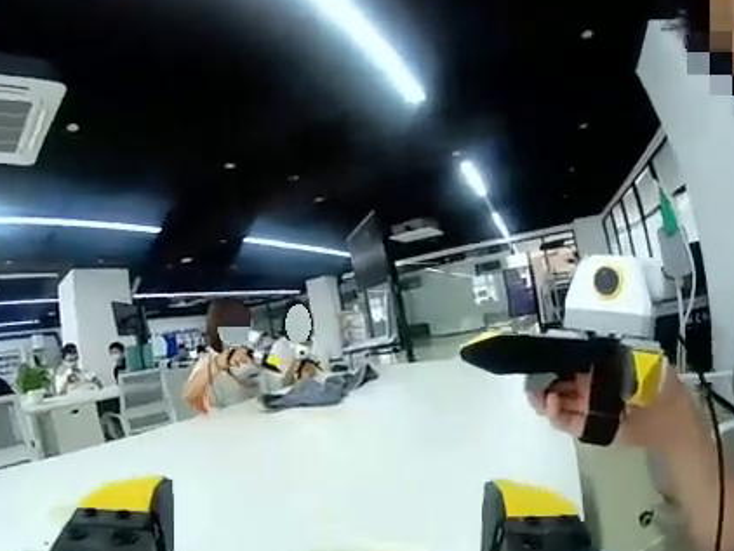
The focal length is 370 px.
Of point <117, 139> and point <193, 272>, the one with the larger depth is point <193, 272>.
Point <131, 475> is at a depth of 0.55 metres.
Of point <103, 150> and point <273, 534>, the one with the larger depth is point <103, 150>.
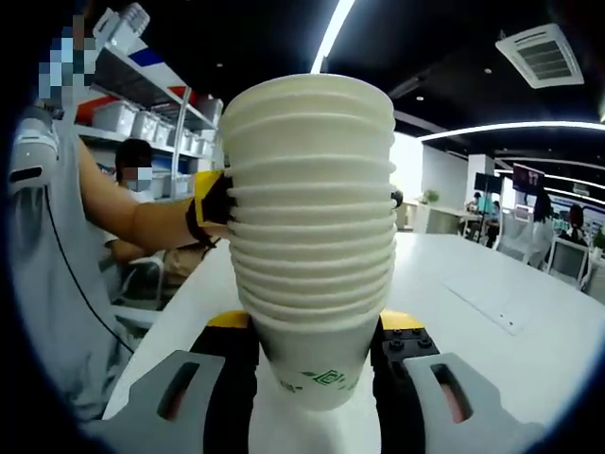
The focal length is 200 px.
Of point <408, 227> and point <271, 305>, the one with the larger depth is point <408, 227>.
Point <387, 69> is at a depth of 2.31 metres.
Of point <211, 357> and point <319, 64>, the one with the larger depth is point <319, 64>.
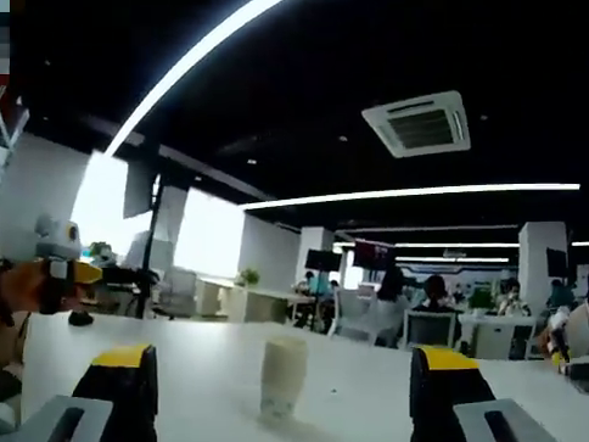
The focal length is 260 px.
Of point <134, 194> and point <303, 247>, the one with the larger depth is point <303, 247>.
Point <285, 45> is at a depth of 1.83 metres.
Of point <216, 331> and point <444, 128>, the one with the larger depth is point <444, 128>.
